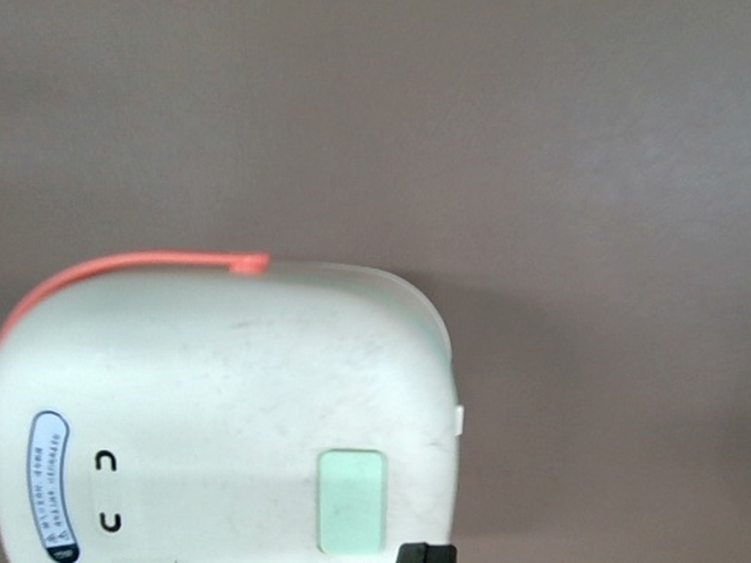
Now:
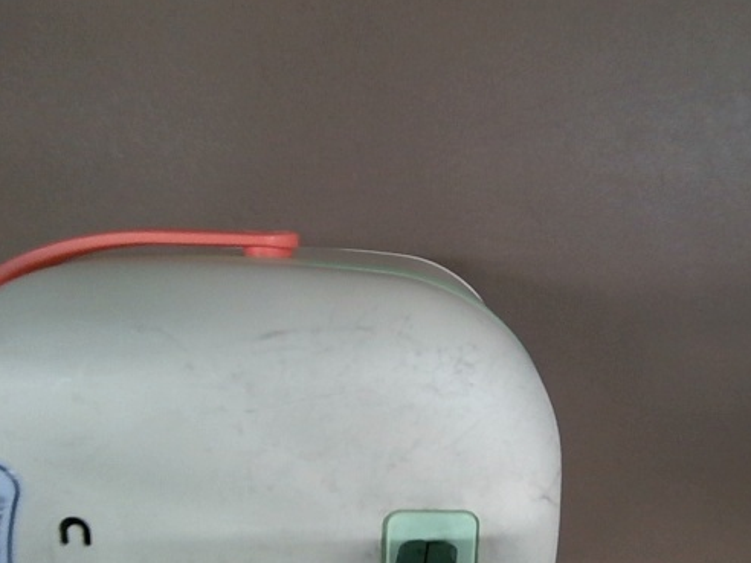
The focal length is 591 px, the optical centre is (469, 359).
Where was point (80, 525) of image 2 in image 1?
[109, 456]
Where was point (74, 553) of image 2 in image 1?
[104, 476]
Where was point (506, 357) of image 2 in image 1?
[406, 343]
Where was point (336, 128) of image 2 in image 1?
[314, 164]
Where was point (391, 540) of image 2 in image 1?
[324, 471]
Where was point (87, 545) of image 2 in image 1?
[114, 470]
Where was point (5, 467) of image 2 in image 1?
[60, 414]
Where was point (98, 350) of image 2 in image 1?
[123, 334]
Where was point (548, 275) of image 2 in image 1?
[492, 284]
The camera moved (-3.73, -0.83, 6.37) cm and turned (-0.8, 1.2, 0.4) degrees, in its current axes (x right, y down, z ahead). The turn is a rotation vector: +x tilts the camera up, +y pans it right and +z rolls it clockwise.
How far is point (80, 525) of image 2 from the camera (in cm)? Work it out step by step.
In image 1: (109, 456)
Lens distortion: small
With the camera's turn undone = (109, 456) rotated by (0.8, -1.2, -0.4) degrees = (93, 451)
Parallax in y = 451 - 525 = -74 px
Pixels from centre = 451 - 359 = 92 px
Depth = (focal length * move down - pixels from centre * move ahead) / parallax = (591 * (-0.83) - 92 * 6.37) / (-74) = (-490.53 - 586.04) / (-74) = -1076.57 / (-74) = 14.5 cm
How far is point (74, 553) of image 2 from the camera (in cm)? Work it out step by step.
In image 1: (104, 476)
Lens distortion: small
With the camera's turn undone = (104, 476) rotated by (0.8, -1.2, -0.4) degrees = (89, 472)
Parallax in y = 472 - 553 = -81 px
Pixels from centre = 472 - 359 = 113 px
Depth = (focal length * move down - pixels from centre * move ahead) / parallax = (591 * (-0.83) - 113 * 6.37) / (-81) = (-490.53 - 719.81) / (-81) = -1210.34 / (-81) = 14.9 cm
